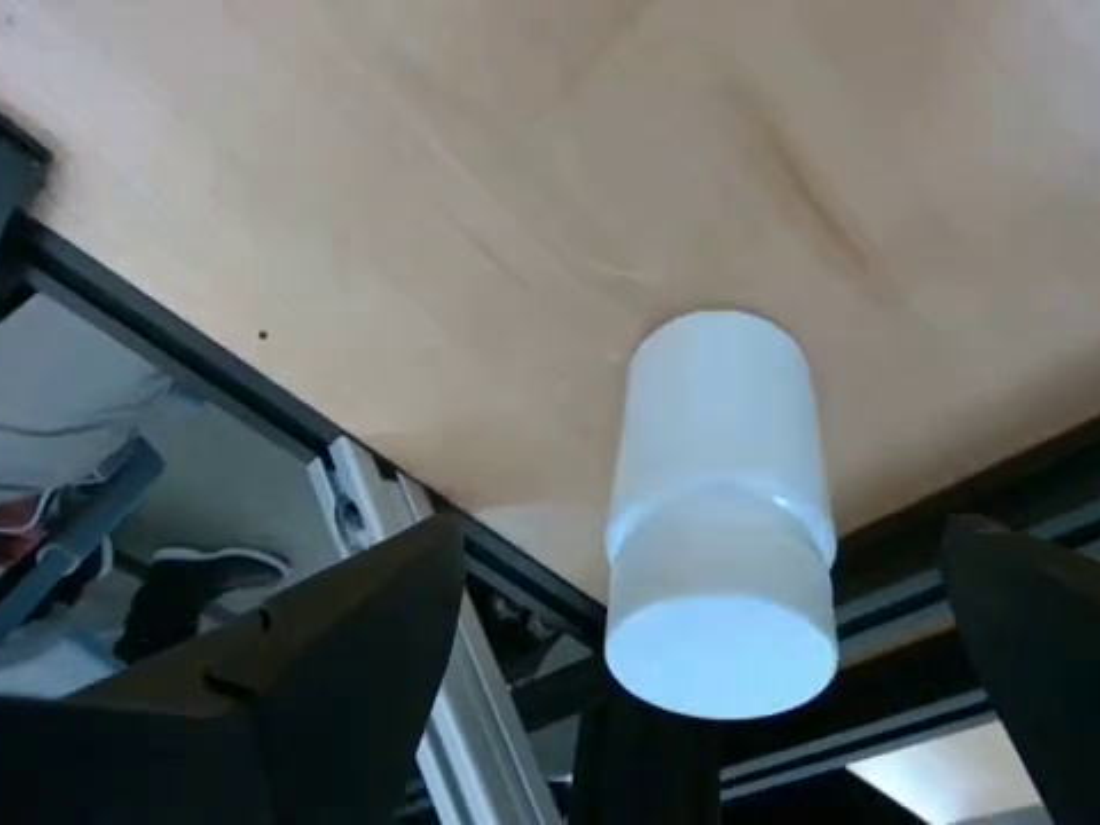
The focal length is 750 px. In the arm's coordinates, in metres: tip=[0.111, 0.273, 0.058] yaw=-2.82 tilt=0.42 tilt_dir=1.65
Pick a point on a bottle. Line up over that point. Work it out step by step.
Bottle: pixel (723, 516)
Going straight down, the gripper lands at: (712, 285)
Error right in the image ≈ 0.004 m
Error up in the image ≈ -0.010 m
Image right, in the arm's axes = (cos(yaw), sin(yaw)) = (cos(-2.82), sin(-2.82)) = (-0.949, -0.316)
Image up, in the arm's axes = (-sin(yaw), cos(yaw)) = (0.316, -0.949)
Move = error right × image right + error up × image up = 0.004 × (-0.949, -0.316) + (-0.010) × (0.316, -0.949) = (-0.007, 0.008) m
Target = tip + move = (0.111, 0.273) + (-0.007, 0.008) = (0.104, 0.281) m
Distance to move = √((-0.007)² + 0.008²) = 0.011 m
Lined up already (within 0.02 m)? 0.011 < 0.02, so yes
